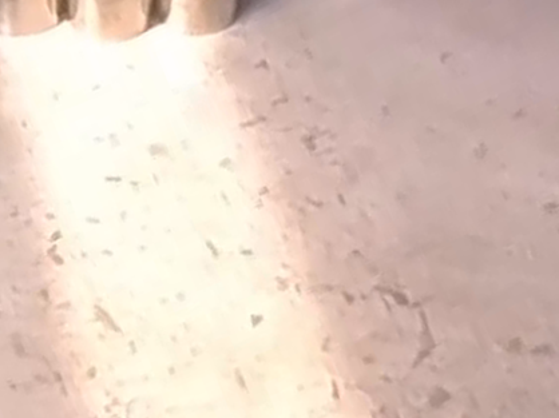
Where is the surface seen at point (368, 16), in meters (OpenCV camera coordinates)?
(0.095, -0.209, 1.175)

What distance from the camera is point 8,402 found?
848 millimetres

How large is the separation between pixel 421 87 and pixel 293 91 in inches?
5.32

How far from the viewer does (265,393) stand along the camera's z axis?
0.889 m

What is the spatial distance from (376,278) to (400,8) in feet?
1.183

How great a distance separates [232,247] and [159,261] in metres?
0.067

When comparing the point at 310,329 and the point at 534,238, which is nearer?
the point at 310,329

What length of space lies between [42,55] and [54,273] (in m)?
0.267

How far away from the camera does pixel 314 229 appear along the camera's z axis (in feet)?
3.263

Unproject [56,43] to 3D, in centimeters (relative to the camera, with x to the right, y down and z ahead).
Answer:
(-23.0, -17.2, 108.8)

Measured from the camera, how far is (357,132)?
107.2cm

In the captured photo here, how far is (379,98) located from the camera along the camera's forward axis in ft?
3.615

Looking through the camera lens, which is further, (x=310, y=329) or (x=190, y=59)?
(x=190, y=59)

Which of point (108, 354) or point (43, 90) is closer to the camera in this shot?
point (108, 354)

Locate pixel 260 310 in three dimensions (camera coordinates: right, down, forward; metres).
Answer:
(-0.017, 0.088, 0.933)

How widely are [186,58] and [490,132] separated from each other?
1.037 ft

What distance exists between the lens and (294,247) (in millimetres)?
978

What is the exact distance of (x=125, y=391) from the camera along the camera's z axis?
2.859 feet

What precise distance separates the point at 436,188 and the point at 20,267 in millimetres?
403

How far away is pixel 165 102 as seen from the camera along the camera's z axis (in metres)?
1.061

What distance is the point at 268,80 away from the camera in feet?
3.586
